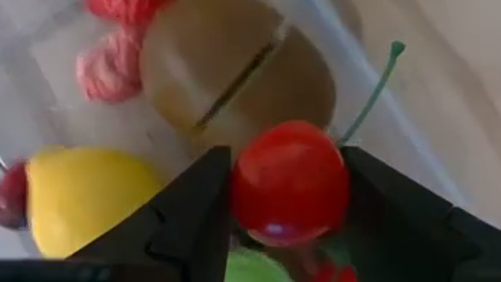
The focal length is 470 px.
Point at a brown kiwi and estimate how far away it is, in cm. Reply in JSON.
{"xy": [236, 72], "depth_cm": 13.0}
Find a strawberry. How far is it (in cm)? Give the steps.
Position in the image: (109, 80)
Opposite edges: (107, 102), (111, 33)
Size in the image = √((111 - 107)² + (102 - 33)²) = 69 px
Real size ≈ 2.4 cm
Distance from the camera = focal length · real size / size in the image = 470 · 2.4 / 69 = 16.3 cm
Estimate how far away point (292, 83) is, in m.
0.134
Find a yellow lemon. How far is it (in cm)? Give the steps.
Position in the image: (93, 185)
Opposite edges: (29, 219), (131, 156)
Size in the image = √((131 - 29)² + (219 - 156)²) = 120 px
Real size ≈ 3.6 cm
Distance from the camera = focal length · real size / size in the image = 470 · 3.6 / 120 = 14.1 cm
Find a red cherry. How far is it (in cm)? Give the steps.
Position in the image: (10, 191)
Opposite edges: (8, 169), (8, 228)
Size in the image = 228 - 169 = 59 px
Real size ≈ 2.0 cm
Distance from the camera = focal length · real size / size in the image = 470 · 2.0 / 59 = 15.9 cm
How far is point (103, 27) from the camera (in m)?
0.181
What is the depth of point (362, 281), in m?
0.089
